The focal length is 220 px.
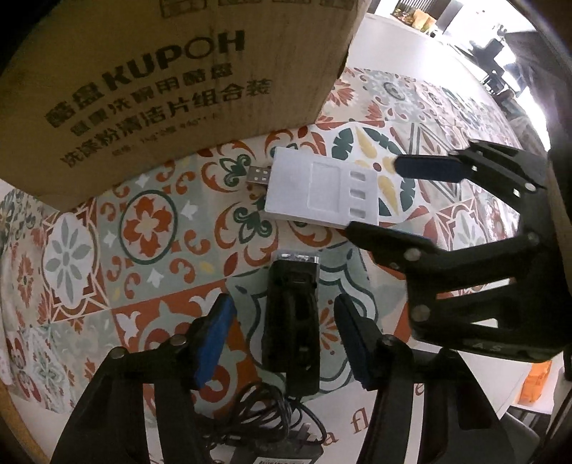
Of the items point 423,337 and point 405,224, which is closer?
point 423,337

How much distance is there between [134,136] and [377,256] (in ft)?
0.503

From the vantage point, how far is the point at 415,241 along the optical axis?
8.7 centimetres

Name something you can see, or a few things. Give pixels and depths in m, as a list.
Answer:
- patterned tablecloth (142, 221): 0.132 m

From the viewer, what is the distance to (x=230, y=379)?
0.121 m

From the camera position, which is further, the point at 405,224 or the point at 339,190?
the point at 405,224

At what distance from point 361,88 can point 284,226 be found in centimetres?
18.2

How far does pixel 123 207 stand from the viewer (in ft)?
0.432

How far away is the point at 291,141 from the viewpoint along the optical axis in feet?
0.517

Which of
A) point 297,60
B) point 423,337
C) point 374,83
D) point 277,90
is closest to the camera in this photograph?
point 423,337

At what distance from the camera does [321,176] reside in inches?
5.37

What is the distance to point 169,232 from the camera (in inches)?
5.25

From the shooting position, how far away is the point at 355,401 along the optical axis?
128 millimetres

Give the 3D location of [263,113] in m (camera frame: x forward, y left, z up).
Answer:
(0.127, 0.013, 0.086)

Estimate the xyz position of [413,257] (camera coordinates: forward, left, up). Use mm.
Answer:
(83, -56, -6)

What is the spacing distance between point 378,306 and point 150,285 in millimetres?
158

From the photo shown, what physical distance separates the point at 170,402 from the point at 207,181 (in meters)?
0.134

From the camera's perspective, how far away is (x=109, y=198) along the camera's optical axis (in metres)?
0.131
